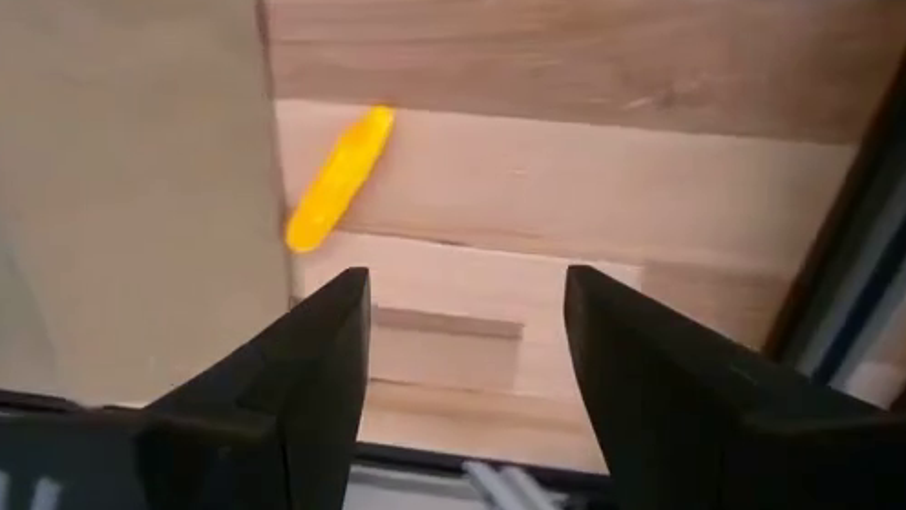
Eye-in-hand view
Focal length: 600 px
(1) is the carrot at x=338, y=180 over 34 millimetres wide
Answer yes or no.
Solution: no
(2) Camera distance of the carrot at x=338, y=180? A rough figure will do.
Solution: 20 centimetres
